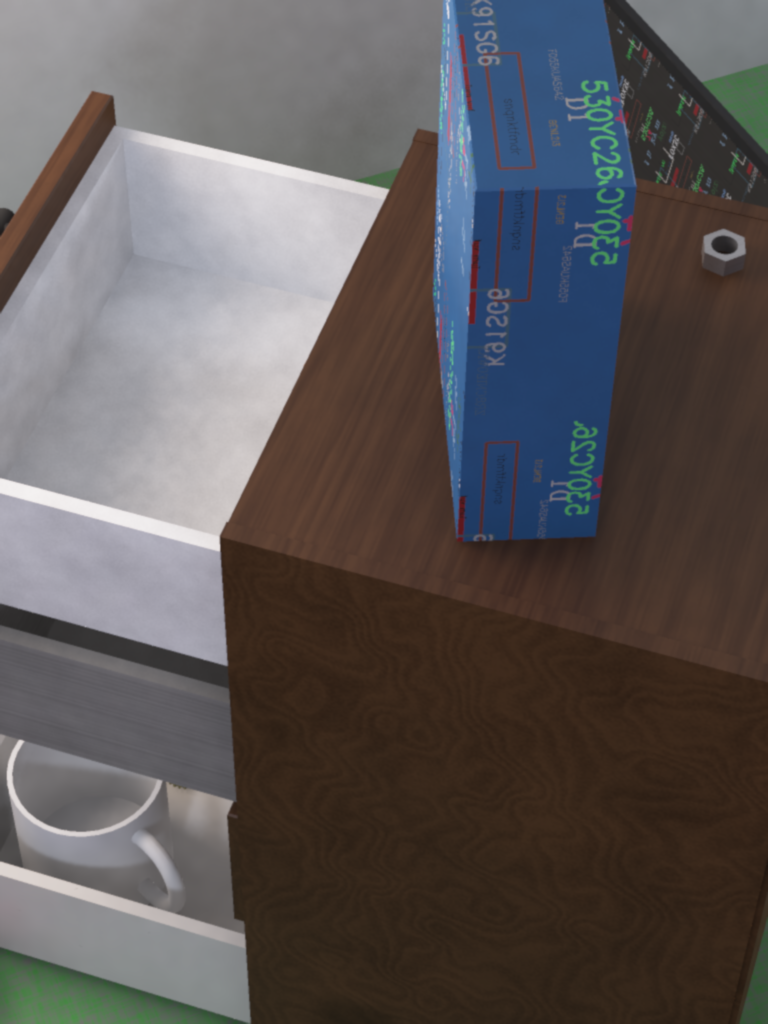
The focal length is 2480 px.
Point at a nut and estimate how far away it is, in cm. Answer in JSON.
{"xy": [725, 245], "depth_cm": 118.0}
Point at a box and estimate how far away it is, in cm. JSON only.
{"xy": [529, 261], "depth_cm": 93.9}
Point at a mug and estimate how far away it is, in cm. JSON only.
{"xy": [93, 806], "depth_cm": 151.6}
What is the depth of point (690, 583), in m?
1.05
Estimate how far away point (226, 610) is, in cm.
110.5
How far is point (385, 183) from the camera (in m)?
1.90
